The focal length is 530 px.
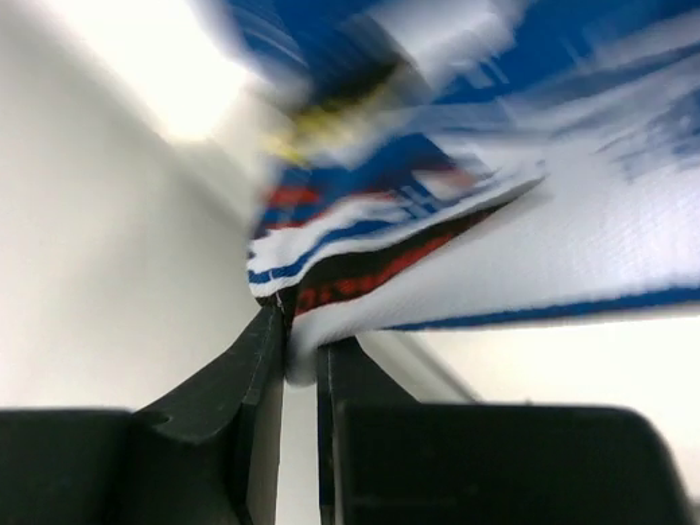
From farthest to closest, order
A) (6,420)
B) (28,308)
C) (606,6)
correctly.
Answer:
(28,308) > (606,6) > (6,420)

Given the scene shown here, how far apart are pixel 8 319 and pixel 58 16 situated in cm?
12.9

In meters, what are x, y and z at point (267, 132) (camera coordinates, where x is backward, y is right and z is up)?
(-0.203, -0.032, 0.050)

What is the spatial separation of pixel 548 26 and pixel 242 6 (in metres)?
0.10

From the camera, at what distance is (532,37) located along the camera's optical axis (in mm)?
163

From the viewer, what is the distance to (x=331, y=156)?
0.654 ft

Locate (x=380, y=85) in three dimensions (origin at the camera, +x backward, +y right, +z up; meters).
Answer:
(-0.184, 0.010, 0.061)

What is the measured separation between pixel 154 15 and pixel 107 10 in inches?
0.77

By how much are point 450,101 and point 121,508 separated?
0.17 metres

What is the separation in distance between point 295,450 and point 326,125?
19.2 centimetres

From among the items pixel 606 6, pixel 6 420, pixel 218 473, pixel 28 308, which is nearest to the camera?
pixel 6 420

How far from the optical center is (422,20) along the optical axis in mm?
167

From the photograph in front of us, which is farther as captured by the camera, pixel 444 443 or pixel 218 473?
pixel 218 473

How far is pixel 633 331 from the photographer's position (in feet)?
0.71

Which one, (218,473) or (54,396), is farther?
(54,396)

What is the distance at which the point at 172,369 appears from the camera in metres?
0.27

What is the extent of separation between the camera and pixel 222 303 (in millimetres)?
277

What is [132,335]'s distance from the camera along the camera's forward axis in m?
0.26

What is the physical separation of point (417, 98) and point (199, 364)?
0.18 m

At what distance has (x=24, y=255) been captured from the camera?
0.24 metres

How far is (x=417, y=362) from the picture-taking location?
0.895 feet

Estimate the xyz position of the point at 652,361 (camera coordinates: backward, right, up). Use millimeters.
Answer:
(-222, 122, -40)

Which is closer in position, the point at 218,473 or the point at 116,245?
the point at 218,473
